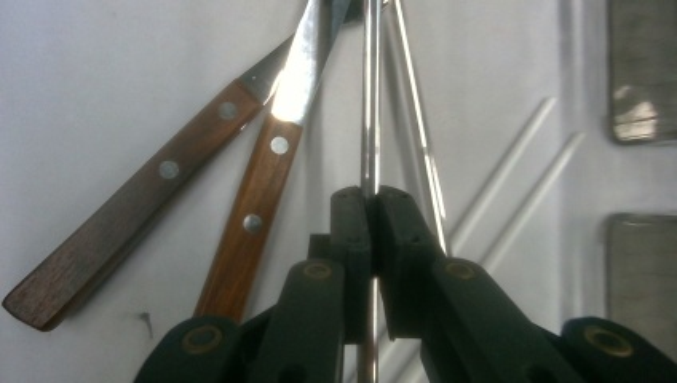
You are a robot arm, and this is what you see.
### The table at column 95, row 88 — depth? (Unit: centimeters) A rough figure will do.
about 11 cm

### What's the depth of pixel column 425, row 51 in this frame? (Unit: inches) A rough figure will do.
about 6 in

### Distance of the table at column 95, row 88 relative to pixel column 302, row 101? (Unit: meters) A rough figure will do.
about 0.07 m

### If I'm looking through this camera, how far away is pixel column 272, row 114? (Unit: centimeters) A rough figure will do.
about 12 cm

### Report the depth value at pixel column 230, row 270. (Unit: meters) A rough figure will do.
about 0.11 m

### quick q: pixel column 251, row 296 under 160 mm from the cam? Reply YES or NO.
YES

